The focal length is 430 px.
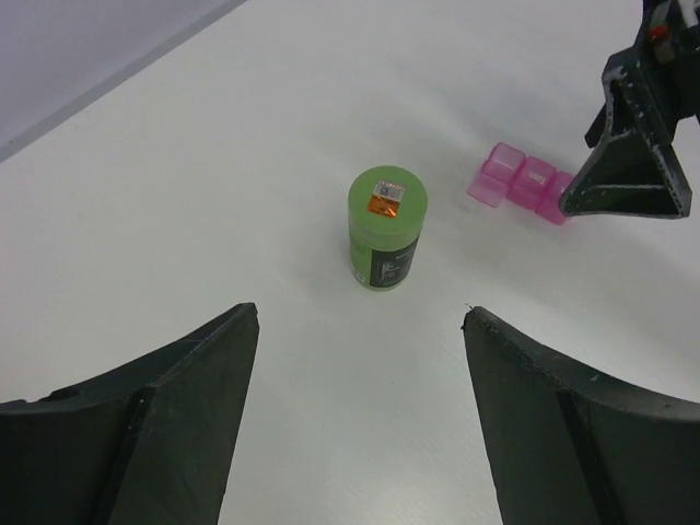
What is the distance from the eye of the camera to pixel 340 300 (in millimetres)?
349

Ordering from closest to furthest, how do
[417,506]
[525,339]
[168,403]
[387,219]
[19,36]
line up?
[168,403]
[525,339]
[387,219]
[417,506]
[19,36]

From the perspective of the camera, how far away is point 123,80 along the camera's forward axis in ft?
1.483

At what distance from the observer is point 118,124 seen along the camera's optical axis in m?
0.421

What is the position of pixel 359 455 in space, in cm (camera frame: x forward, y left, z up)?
(30.5, -0.3, -13.8)

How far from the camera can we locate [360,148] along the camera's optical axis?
40.6 cm

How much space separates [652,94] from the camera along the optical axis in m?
0.207

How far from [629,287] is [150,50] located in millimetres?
533

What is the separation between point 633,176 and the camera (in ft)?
0.830

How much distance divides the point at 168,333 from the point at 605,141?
334 mm

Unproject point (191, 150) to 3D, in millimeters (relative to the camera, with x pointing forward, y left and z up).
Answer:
(408, 157, 108)

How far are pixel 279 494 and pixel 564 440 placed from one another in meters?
0.271

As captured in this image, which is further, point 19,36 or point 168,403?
point 19,36

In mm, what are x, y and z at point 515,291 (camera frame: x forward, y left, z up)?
(350, -131, -23)

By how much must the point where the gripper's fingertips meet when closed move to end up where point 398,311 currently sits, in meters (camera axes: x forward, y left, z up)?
(0.196, -0.034, -0.019)

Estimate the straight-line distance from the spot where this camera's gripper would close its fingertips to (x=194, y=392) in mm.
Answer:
66

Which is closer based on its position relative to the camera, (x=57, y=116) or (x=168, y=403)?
(x=168, y=403)

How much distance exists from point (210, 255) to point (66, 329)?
0.128 meters

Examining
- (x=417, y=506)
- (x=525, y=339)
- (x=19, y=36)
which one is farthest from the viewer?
(x=19, y=36)

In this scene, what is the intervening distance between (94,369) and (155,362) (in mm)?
292

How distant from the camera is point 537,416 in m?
0.088

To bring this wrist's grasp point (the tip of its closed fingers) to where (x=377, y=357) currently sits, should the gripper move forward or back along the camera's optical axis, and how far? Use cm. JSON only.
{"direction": "forward", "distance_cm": 18.2}

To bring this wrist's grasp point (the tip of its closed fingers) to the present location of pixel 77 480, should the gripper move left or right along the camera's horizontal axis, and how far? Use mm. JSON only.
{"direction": "left", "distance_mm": 40}

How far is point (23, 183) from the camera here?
39.7cm

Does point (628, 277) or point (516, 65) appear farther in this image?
point (516, 65)

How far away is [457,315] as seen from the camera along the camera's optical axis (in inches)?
13.50

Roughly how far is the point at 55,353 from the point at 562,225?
0.434 m
